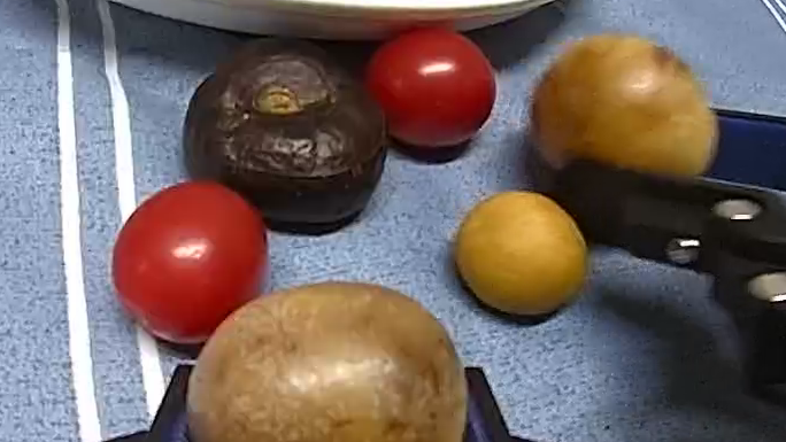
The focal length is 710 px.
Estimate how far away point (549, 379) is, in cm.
14.1
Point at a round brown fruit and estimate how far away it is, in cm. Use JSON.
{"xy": [329, 395], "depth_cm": 8.9}
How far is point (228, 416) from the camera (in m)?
0.09
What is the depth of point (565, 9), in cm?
23.5
